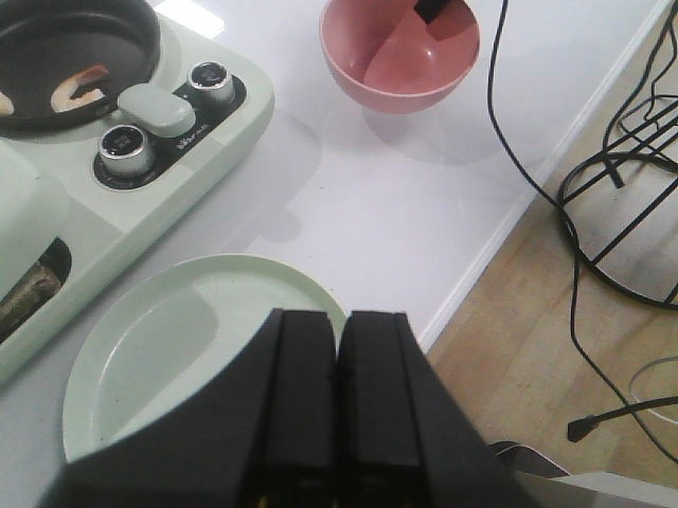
<question>Calculate the distance from point [542, 30] to point [248, 424]. (Unit: centimeters) Roughly is fine.</question>
<answer>59</answer>
<question>Judging from the image, how far is point [452, 180] from point [642, 336] in centimeters? Roughly is fine.</question>
<answer>106</answer>
<question>Roughly how much farther back than point [452, 180] is point [642, 336] in centimeters? Roughly is fine.</question>
<answer>80</answer>
